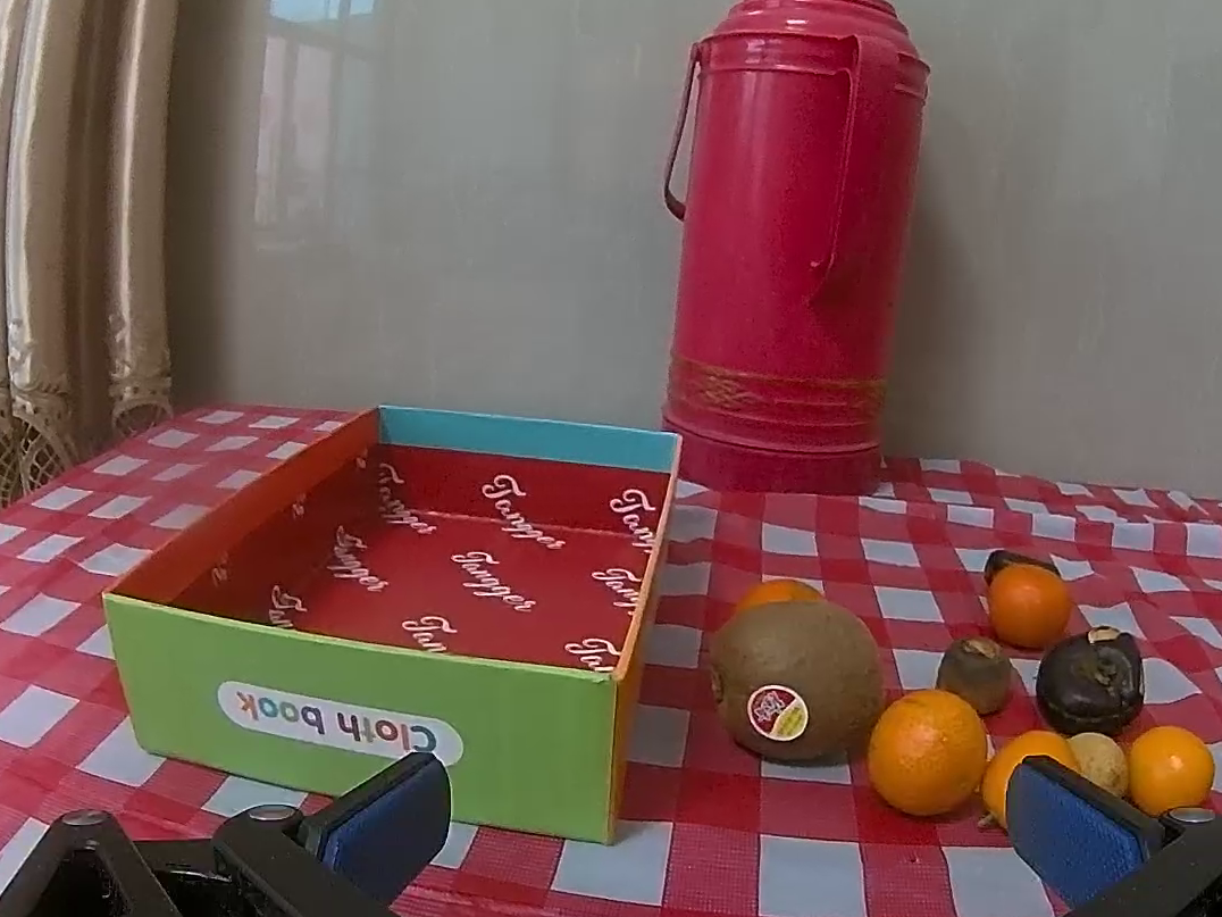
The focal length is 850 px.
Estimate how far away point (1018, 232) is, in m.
0.599
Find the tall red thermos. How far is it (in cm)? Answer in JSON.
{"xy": [795, 228], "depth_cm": 45.8}
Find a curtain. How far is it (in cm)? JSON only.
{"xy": [68, 149], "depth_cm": 46.8}
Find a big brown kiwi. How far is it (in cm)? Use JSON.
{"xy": [797, 677], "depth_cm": 26.8}
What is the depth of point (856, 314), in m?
0.487
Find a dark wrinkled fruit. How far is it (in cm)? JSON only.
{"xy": [1090, 680], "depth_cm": 30.9}
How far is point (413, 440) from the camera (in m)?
0.427
